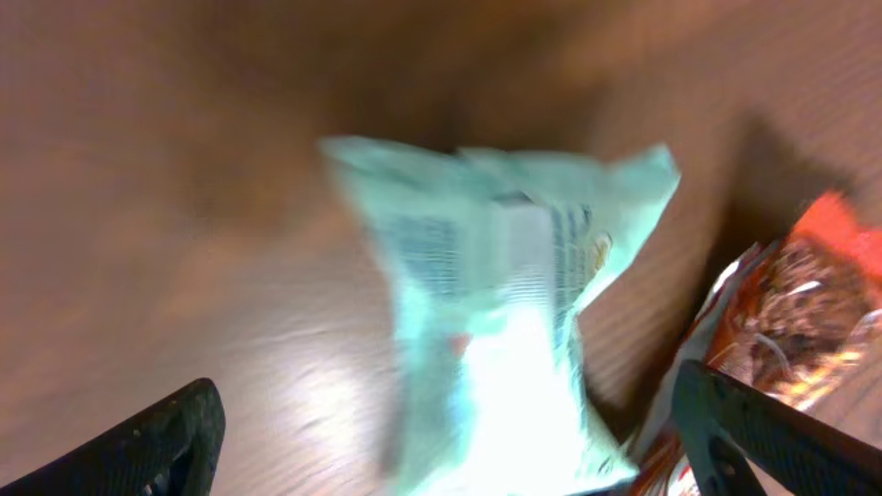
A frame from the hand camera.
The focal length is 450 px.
1. Exercise: find the lateral displacement from the fingertips to the packet at 510,232. Measure in millimetres. Roughly is fine.
right by 17
2. How far must the jaws travel forward to reach the level of the packet at 510,232? Measure in millimetres. Roughly is fine. Number only.
23
3. In the gripper's frame of reference, is the packet at 510,232 up or down from the jaws' axis, and how much? Measure in millimetres. Roughly is fine.
up by 31
